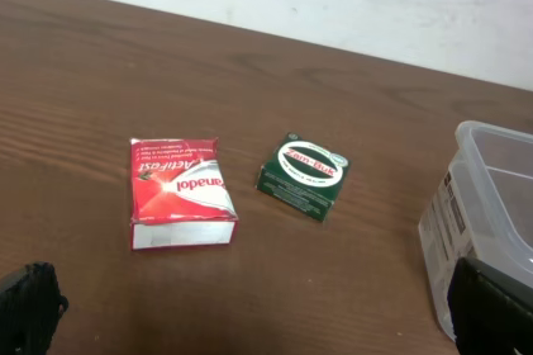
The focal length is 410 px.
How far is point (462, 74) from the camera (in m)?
0.61
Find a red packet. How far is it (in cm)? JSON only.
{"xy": [184, 214], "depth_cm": 26.7}
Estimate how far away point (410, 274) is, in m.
0.30
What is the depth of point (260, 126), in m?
0.42
